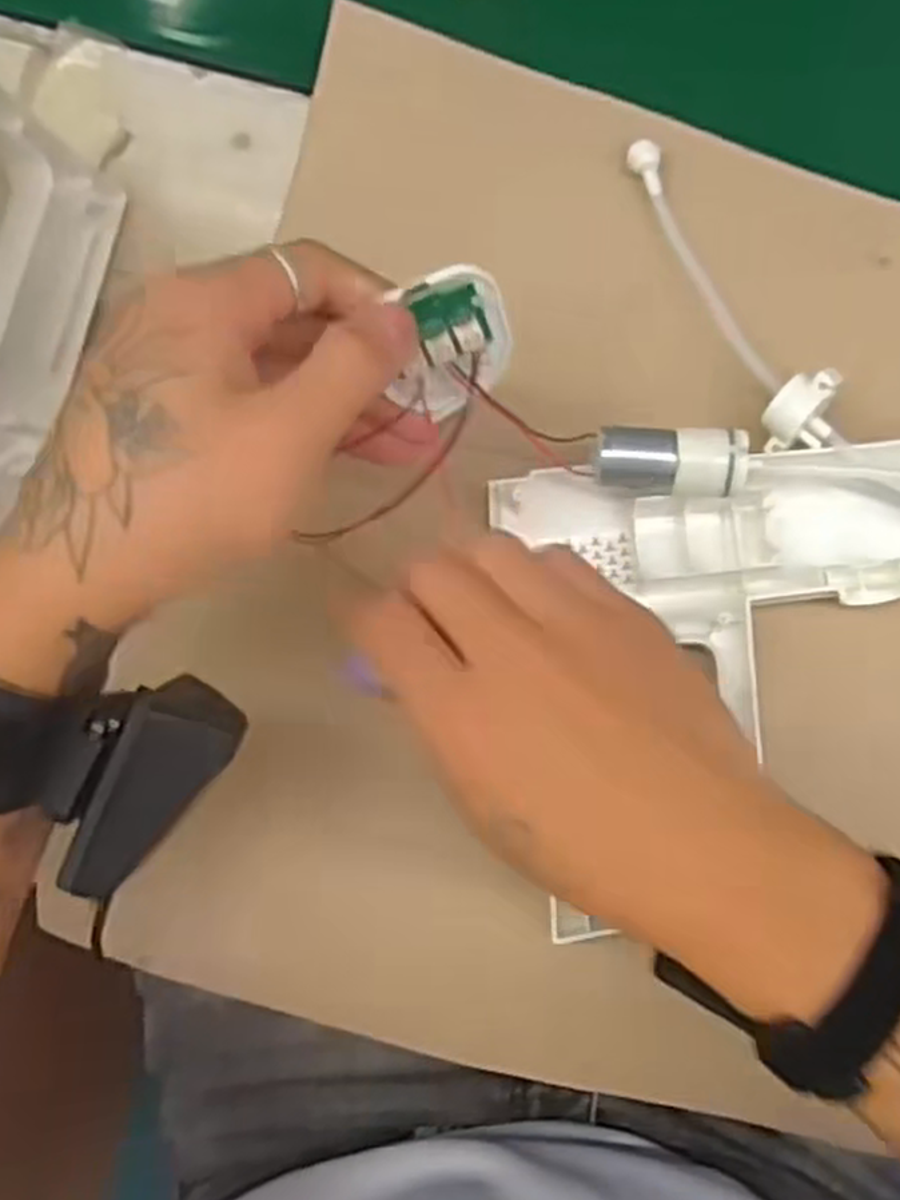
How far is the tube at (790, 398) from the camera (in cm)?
42.9
